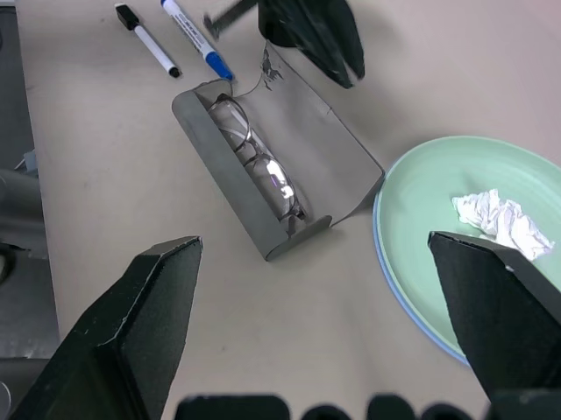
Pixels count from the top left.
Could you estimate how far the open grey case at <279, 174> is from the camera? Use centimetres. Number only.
27.0

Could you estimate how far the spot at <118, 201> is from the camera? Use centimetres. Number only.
26.1

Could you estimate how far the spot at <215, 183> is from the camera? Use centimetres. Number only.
27.8

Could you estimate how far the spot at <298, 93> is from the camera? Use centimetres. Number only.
29.7

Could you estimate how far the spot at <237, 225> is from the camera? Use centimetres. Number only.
26.2

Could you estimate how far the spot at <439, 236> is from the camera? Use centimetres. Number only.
10.0

